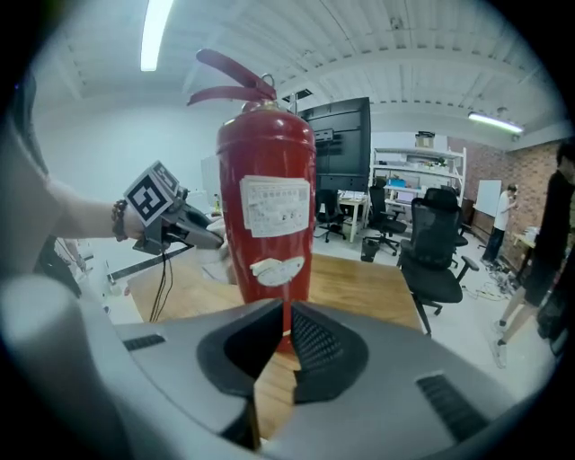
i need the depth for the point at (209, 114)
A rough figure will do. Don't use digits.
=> One hundred sixty-eight centimetres.
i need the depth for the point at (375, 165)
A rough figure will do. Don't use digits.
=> Two hundred forty-five centimetres.
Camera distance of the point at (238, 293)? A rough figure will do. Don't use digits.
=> Thirty-eight centimetres.
